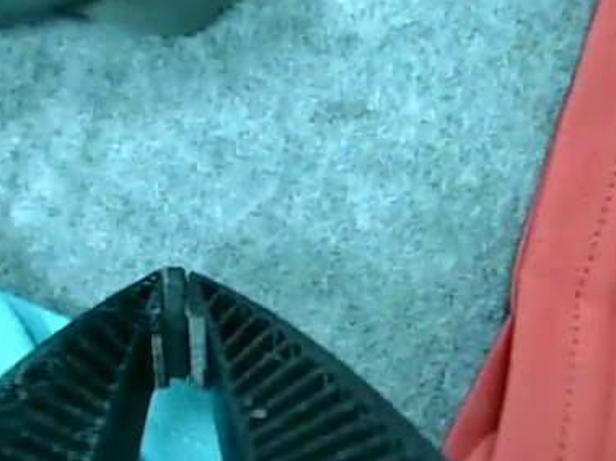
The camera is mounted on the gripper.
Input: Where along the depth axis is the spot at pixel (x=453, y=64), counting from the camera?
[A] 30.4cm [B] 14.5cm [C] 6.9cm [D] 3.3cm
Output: B
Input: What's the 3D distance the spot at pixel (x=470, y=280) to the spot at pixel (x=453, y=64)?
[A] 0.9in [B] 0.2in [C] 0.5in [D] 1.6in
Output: D
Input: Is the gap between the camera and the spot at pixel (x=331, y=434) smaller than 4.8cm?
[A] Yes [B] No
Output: B
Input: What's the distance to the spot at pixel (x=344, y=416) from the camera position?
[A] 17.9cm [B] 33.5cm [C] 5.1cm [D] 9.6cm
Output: D
